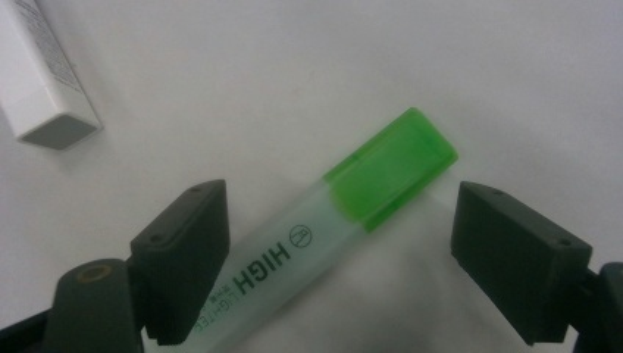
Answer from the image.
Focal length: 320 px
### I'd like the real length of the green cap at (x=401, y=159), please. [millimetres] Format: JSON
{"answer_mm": 41}

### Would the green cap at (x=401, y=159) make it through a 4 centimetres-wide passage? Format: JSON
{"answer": true}

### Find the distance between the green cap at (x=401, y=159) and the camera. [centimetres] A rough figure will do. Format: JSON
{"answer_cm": 10}

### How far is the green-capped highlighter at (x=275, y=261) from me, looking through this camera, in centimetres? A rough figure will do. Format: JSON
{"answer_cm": 10}

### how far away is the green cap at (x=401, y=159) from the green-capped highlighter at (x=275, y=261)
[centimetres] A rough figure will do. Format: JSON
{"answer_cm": 5}

